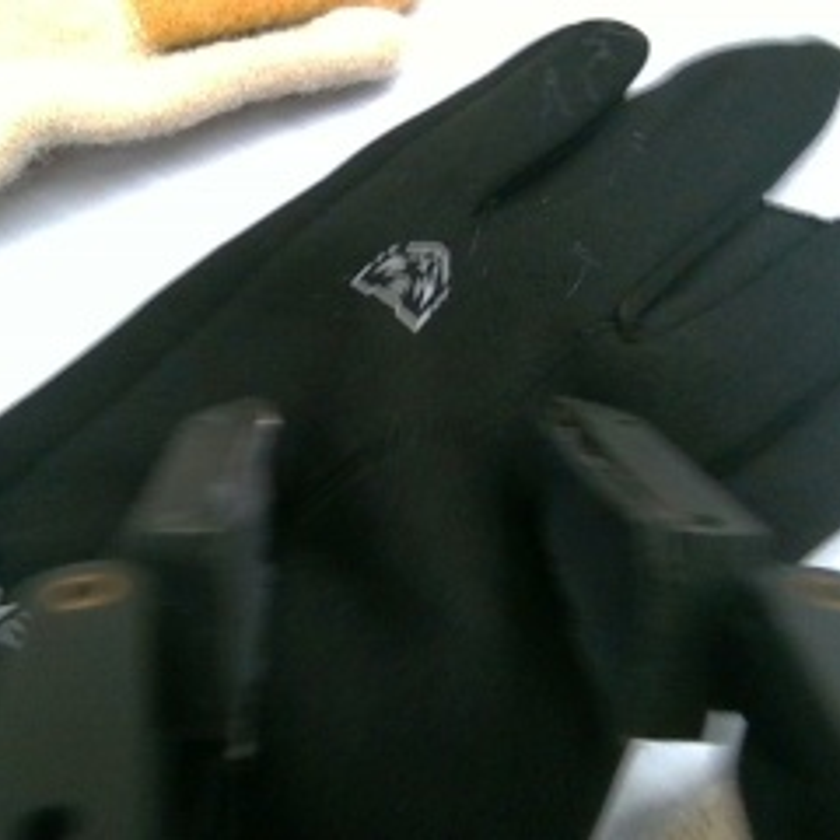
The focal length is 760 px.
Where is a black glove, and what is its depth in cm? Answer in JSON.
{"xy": [540, 253], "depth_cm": 12.0}
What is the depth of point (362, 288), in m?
0.11
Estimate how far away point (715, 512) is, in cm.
7.2
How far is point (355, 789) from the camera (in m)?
0.09
